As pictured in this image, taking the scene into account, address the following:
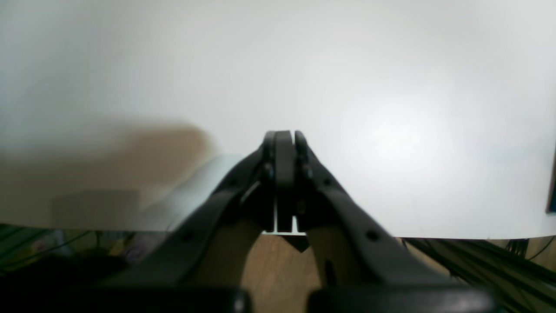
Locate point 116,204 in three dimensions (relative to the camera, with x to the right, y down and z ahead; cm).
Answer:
(-10.9, 3.0, 15.4)

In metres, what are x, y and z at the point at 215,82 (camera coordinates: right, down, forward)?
(-0.044, -0.050, 0.155)

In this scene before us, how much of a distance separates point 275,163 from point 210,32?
108mm

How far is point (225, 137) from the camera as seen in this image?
0.159m

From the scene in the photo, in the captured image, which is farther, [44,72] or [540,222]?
[540,222]

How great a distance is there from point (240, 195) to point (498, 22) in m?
0.235

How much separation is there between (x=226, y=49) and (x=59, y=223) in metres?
0.156

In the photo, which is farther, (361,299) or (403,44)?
(403,44)

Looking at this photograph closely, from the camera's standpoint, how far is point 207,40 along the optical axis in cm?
15.2

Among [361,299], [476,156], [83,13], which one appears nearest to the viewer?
[361,299]

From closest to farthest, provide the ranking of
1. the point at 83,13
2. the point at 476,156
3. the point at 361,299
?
the point at 361,299
the point at 83,13
the point at 476,156

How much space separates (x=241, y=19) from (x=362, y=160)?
0.126 m

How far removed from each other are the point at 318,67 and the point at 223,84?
6.6 centimetres

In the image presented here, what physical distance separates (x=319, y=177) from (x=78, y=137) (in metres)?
0.156

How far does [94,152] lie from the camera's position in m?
0.150

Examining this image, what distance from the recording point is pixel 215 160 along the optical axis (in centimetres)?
16.0

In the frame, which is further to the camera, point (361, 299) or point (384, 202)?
point (384, 202)

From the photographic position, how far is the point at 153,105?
0.151 metres

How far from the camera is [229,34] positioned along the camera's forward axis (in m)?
0.153

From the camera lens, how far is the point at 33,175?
14.6cm

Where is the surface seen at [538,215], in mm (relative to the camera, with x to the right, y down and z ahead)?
(220, 48, 198)

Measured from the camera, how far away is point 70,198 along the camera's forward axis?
15.0cm

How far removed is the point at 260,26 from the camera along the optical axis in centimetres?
15.5
